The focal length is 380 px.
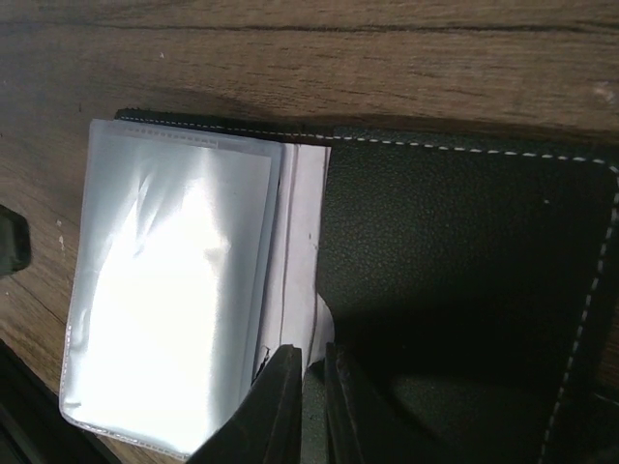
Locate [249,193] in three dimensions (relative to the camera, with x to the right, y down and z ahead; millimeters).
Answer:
(-15, -10, 95)

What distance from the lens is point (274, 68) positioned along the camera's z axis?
106 mm

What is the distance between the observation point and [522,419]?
0.240 ft

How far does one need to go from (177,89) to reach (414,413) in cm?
12.1

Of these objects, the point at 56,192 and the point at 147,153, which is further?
the point at 56,192

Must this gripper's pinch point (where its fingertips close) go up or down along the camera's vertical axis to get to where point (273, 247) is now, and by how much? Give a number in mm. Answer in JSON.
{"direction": "up", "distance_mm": 30}

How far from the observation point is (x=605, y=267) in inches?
2.56

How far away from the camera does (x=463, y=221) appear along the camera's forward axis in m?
0.076

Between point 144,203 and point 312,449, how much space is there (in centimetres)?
8.1

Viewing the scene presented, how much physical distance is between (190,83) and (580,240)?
0.385ft

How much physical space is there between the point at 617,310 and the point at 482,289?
22 mm

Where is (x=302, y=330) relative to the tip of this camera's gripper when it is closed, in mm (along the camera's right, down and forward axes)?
(-3, -8, 5)

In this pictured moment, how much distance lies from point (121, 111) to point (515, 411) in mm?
159

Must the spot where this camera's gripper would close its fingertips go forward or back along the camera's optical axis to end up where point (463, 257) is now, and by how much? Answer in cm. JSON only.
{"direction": "back", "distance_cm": 1.9}

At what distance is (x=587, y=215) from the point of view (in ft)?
0.215

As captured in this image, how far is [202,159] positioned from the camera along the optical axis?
96mm

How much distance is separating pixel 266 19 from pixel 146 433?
0.414 feet

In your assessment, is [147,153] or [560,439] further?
[147,153]

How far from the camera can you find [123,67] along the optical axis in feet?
0.476

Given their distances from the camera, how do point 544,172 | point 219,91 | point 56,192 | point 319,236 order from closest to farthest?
point 544,172 < point 319,236 < point 219,91 < point 56,192

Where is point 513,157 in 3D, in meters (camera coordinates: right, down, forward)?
(0.039, -0.014, 0.071)

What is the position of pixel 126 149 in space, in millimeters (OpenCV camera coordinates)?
(-50, -23, 104)

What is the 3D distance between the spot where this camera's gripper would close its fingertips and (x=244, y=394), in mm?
26

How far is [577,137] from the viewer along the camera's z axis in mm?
69

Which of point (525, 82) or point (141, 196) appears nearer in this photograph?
point (525, 82)

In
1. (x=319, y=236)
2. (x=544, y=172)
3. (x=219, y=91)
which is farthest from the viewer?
(x=219, y=91)

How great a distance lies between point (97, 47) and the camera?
154 millimetres
